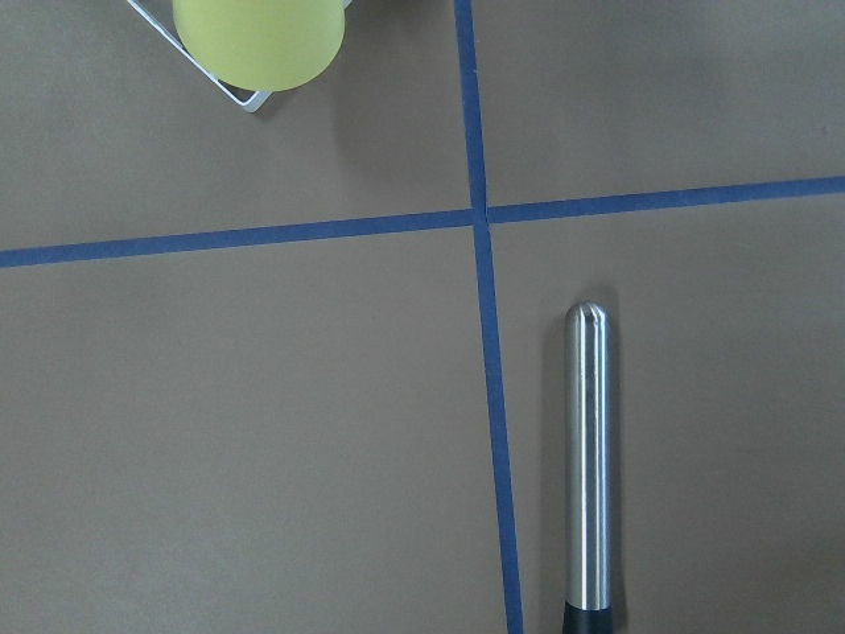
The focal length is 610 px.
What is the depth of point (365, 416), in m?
0.365
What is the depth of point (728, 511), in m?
0.365
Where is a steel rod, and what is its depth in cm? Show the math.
Location: (586, 464)
Edge pixels: (567, 468), (610, 468)
Size in the image = 610 − 567 = 43 px
True size ≈ 2.4 cm
Depth = focal length × true size ÷ size in the image = 610 × 2.4 ÷ 43 = 34.0 cm
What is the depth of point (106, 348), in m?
0.364
